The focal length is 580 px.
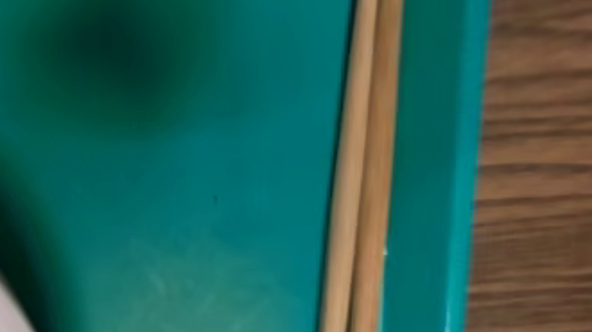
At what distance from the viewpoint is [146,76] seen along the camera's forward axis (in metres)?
0.129

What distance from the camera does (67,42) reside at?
123 mm

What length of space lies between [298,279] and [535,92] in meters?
0.076

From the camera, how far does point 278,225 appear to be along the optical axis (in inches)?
5.81

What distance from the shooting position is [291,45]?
0.135 meters

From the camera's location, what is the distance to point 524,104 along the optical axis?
0.155m

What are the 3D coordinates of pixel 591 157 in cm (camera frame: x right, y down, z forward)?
(7.8, -0.2, 16.4)

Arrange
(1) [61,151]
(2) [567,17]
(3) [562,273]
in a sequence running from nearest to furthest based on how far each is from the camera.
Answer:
1. (1) [61,151]
2. (2) [567,17]
3. (3) [562,273]

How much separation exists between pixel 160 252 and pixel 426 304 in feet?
0.228

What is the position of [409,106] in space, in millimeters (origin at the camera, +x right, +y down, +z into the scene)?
(26, -14, 141)

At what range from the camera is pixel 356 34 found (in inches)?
5.33

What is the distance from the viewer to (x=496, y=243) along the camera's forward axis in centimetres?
16.7

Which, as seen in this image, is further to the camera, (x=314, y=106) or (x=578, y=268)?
(x=578, y=268)

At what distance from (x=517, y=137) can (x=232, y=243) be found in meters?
0.078

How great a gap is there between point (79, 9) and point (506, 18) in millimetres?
99

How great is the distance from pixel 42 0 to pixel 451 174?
98 mm

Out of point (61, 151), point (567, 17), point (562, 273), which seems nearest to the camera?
point (61, 151)

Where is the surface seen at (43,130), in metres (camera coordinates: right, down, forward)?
(-0.057, -0.008, 0.127)

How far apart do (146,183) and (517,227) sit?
101mm

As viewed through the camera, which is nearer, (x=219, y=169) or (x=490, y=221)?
(x=219, y=169)

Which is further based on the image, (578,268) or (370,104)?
(578,268)

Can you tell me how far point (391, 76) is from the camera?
0.138 m

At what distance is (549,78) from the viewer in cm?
15.5
